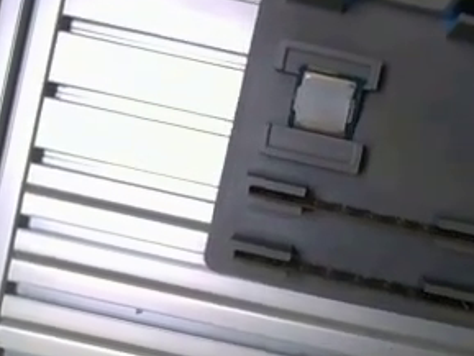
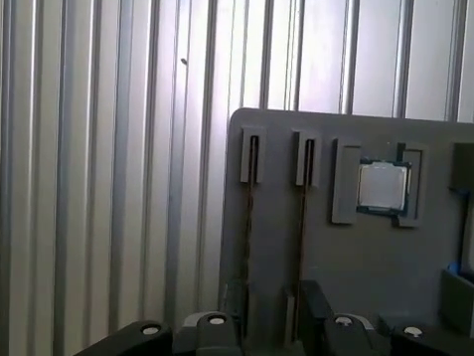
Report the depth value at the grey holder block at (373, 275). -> 11.1 in
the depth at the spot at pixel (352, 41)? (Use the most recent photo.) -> 10.9 in
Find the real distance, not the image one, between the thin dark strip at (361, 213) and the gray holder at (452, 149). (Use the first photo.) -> 2.5 in
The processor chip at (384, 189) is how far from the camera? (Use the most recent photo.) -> 10.6 in
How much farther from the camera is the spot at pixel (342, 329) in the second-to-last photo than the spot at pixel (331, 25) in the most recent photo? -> 3.9 in
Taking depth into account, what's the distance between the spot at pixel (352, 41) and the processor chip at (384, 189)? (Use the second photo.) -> 4.2 in
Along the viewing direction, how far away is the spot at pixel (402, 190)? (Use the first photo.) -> 14.2 in
